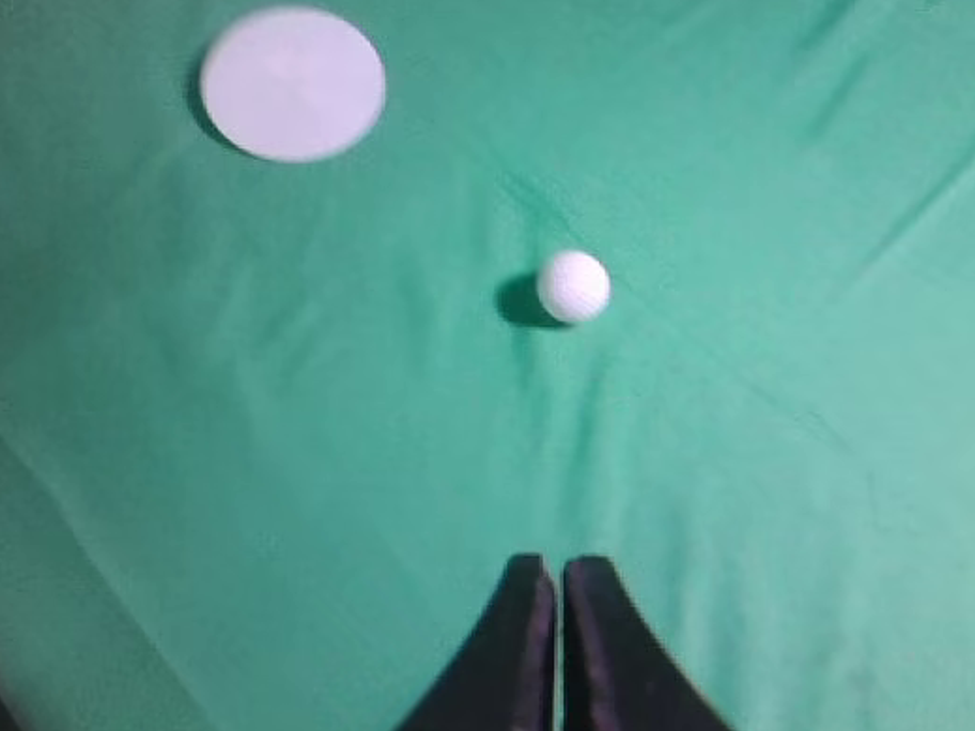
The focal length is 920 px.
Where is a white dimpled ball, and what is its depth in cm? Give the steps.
Pixel: (573, 282)
Opposite edges: (573, 250), (573, 322)
Apparent size = 322 - 250 = 72 px
Physical size ≈ 4.1 cm
Depth = focal length × physical size / apparent size = 920 × 4.1 / 72 = 52.4 cm
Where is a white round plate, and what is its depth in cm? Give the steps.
Pixel: (294, 81)
Opposite edges: (201, 84), (384, 84)
Apparent size = 384 - 201 = 183 px
Physical size ≈ 12.3 cm
Depth = focal length × physical size / apparent size = 920 × 12.3 / 183 = 61.8 cm
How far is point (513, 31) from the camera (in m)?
0.668
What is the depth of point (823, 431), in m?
0.509
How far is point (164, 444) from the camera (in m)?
0.512
